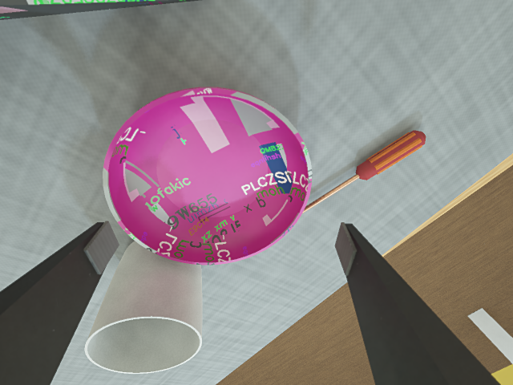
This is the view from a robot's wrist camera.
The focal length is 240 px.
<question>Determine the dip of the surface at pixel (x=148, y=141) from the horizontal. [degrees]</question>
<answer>36 deg</answer>
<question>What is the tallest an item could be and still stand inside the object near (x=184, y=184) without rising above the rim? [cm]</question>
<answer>2.3 cm</answer>
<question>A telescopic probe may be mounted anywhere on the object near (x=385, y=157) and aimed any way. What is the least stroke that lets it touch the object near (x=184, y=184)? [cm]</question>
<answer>1.5 cm</answer>
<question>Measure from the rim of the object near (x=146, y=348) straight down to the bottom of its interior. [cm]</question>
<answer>5.3 cm</answer>
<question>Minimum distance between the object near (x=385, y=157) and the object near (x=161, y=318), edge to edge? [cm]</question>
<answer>4.5 cm</answer>
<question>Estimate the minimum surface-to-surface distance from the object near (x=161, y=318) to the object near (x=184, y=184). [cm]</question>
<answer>0.5 cm</answer>
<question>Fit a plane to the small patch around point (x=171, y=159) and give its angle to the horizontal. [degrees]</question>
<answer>0 deg</answer>
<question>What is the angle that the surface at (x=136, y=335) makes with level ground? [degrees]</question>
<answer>89 deg</answer>
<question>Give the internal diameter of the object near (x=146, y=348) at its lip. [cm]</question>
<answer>5.5 cm</answer>
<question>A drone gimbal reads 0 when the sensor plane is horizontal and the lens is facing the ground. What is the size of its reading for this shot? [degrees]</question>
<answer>34 deg</answer>
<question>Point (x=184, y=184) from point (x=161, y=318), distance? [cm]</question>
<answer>10.1 cm</answer>
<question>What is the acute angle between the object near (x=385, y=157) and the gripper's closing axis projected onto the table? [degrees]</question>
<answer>35 deg</answer>
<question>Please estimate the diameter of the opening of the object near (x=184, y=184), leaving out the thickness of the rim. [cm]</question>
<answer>9.7 cm</answer>
